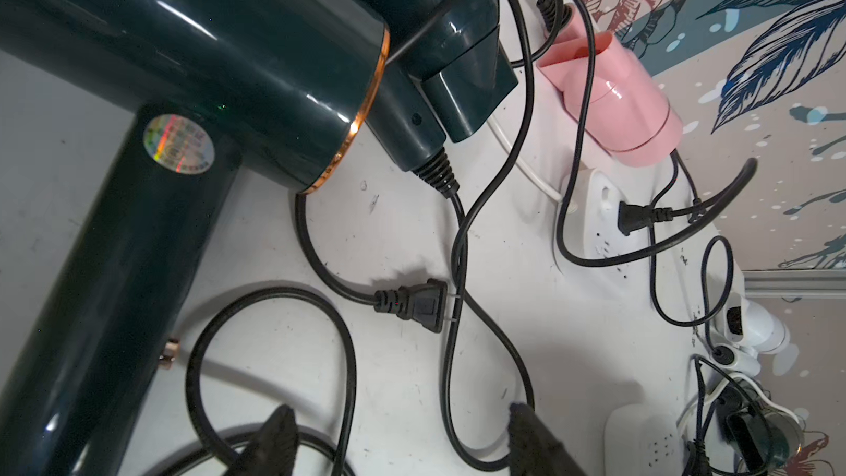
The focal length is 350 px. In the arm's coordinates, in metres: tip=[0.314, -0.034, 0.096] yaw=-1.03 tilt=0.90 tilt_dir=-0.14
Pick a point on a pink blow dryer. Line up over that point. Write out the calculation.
Pink blow dryer: at (633, 122)
Spot straight below the gripper: (285, 368)
Error right in the image ≈ 0.294 m
Error up in the image ≈ 0.175 m
Image right, in the arm's axes = (cos(yaw), sin(yaw)) = (cos(-1.03), sin(-1.03)) = (0.515, -0.857)
Image up, in the arm's axes = (-sin(yaw), cos(yaw)) = (0.857, 0.515)
Move = error right · image right + error up · image up = 0.294 · (0.515, -0.857) + 0.175 · (0.857, 0.515) = (0.301, -0.162) m
Goal = tip + move = (0.314, -0.034) + (0.301, -0.162) = (0.615, -0.196) m
Distance to move = √(0.301² + (-0.162)²) = 0.342 m
Lined up already (within 0.02 m)? 0.342 ≥ 0.02, so no
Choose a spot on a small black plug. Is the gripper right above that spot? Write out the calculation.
Small black plug: at (418, 302)
Spot straight below the gripper: (285, 368)
Error right in the image ≈ 0.068 m
Error up in the image ≈ 0.026 m
Image right, in the arm's axes = (cos(yaw), sin(yaw)) = (cos(-1.03), sin(-1.03)) = (0.515, -0.857)
Image up, in the arm's axes = (-sin(yaw), cos(yaw)) = (0.857, 0.515)
Move = error right · image right + error up · image up = 0.068 · (0.515, -0.857) + 0.026 · (0.857, 0.515) = (0.057, -0.045) m
Goal = tip + move = (0.314, -0.034) + (0.057, -0.045) = (0.371, -0.079) m
Distance to move = √(0.057² + (-0.045)²) = 0.073 m
Lined up (within 0.02 m)? 0.073 ≥ 0.02, so no
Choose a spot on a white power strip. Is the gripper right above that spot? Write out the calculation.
White power strip: at (643, 444)
Spot straight below the gripper: (285, 368)
Error right in the image ≈ 0.299 m
Error up in the image ≈ -0.087 m
Image right, in the arm's axes = (cos(yaw), sin(yaw)) = (cos(-1.03), sin(-1.03)) = (0.515, -0.857)
Image up, in the arm's axes = (-sin(yaw), cos(yaw)) = (0.857, 0.515)
Move = error right · image right + error up · image up = 0.299 · (0.515, -0.857) + (-0.087) · (0.857, 0.515) = (0.079, -0.301) m
Goal = tip + move = (0.314, -0.034) + (0.079, -0.301) = (0.393, -0.335) m
Distance to move = √(0.079² + (-0.301)²) = 0.311 m
Lined up (within 0.02 m)? 0.311 ≥ 0.02, so no
